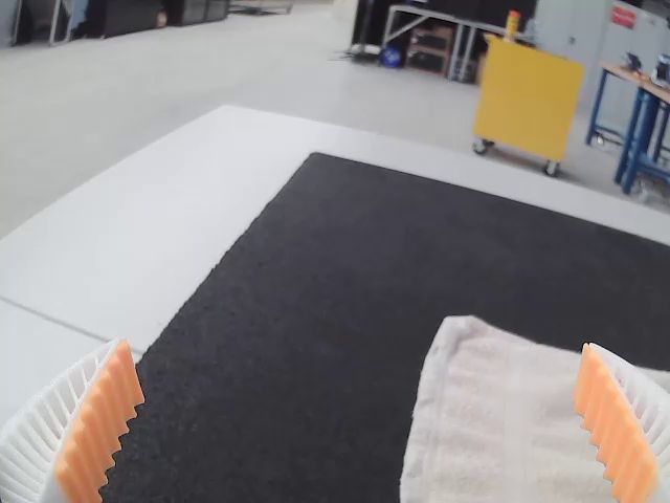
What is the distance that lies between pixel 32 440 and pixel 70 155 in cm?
304.3

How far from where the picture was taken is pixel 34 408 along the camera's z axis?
0.090 metres

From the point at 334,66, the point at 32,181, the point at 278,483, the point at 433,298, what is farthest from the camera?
the point at 334,66

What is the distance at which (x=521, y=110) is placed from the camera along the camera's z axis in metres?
3.511

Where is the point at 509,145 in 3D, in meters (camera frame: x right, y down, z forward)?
(0.979, -0.771, 3.652)

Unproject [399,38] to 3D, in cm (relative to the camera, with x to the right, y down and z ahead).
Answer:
(41.9, -244.4, 590.1)

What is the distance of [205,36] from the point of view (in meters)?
6.026

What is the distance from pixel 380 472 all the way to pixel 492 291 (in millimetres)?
286

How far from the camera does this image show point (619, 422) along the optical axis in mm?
99

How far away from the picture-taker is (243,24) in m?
6.914

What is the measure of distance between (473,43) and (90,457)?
6194 mm

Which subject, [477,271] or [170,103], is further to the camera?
[170,103]

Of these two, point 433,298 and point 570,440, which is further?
point 433,298

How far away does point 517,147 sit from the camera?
3.623m

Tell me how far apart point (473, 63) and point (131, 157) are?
5604mm

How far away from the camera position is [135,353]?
16.24 inches

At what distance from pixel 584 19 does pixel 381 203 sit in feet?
19.288

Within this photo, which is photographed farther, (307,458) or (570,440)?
(570,440)

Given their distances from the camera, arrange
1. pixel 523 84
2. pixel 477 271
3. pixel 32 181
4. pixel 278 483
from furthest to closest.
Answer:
pixel 523 84
pixel 32 181
pixel 477 271
pixel 278 483

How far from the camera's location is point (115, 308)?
0.456 metres

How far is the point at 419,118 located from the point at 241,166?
3.522 metres

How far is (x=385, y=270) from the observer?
1.905 ft

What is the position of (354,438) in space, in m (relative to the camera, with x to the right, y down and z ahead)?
(-0.004, 0.116, 0.367)
